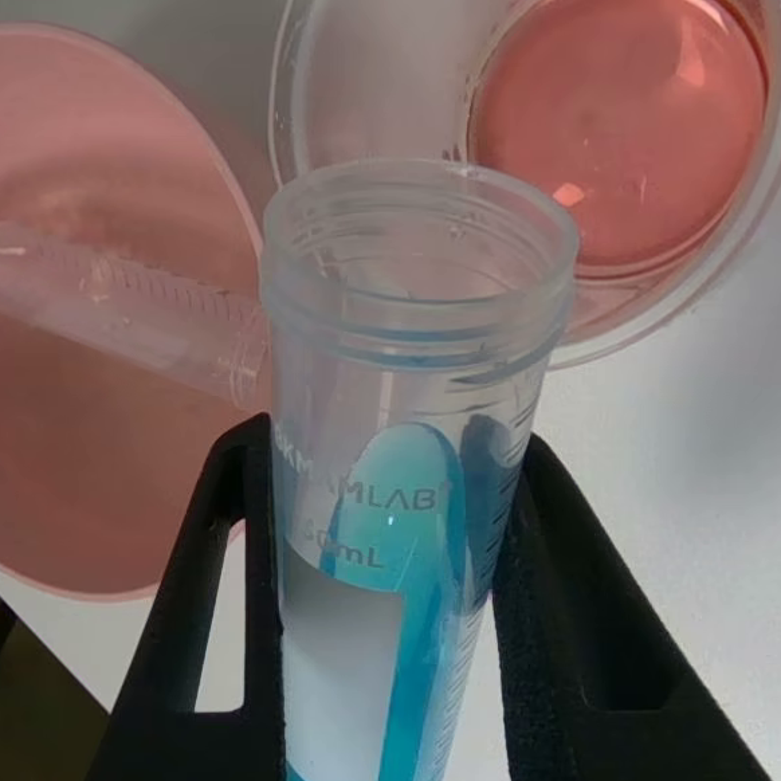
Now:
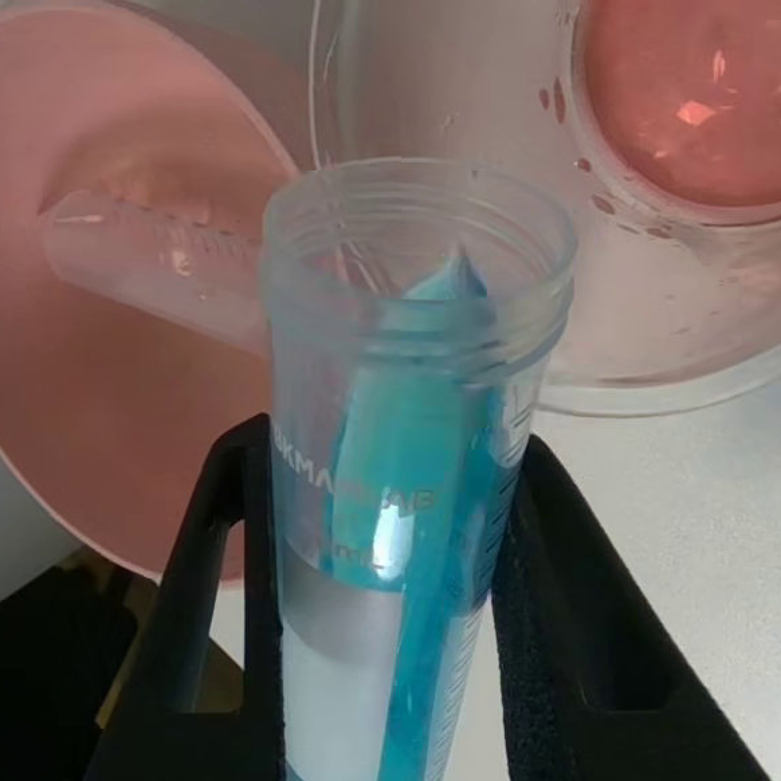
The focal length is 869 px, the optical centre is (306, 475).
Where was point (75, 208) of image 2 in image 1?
[3, 237]
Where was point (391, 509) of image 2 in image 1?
moved
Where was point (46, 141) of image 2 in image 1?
out of view
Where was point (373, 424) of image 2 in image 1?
moved
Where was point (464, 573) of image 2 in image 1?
on the gripper
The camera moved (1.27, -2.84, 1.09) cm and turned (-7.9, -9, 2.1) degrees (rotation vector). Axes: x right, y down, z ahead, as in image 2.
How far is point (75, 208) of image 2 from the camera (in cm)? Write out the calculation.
In image 1: (3, 237)
Lens distortion: small
Without the rotation = (3, 237) rotated by (7.9, 9, -2.1) degrees = (128, 125)
Disparity in y = 125 − 208 = -83 px
Pixels from centre = 125 − 475 = -350 px
Depth = (focal length × move down − pixels from centre × move ahead) ÷ disparity = (869 × (-2.84) − (-350) × 1.09) ÷ (-83) = (-2467.96 − (-381.5)) ÷ (-83) = -2086.46 ÷ (-83) = 25.1 cm
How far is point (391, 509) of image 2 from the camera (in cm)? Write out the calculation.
In image 1: it moved, so can't triangulate
Estimated depth ≈ 10.1 cm
